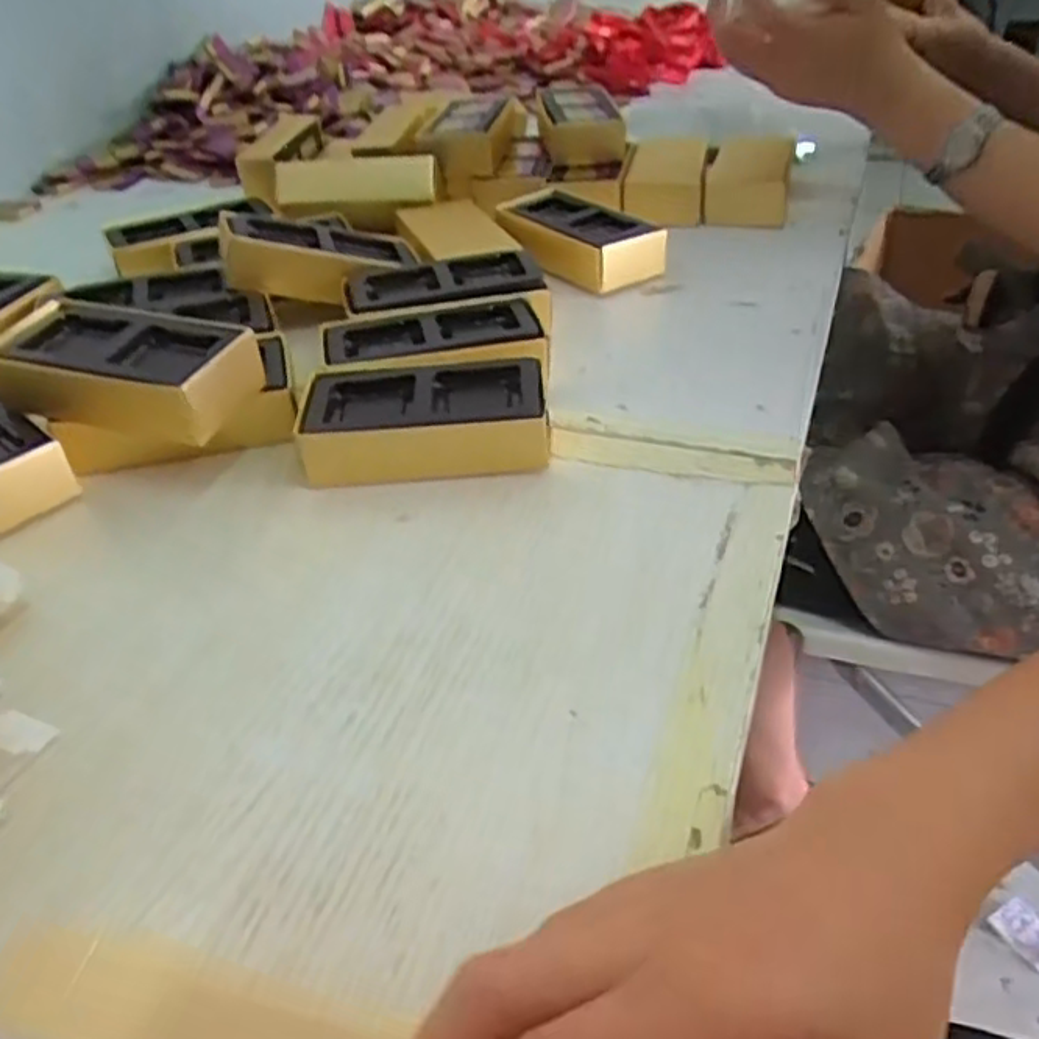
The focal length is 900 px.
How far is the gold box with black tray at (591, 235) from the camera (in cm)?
59.9
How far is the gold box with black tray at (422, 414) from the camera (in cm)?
43.1
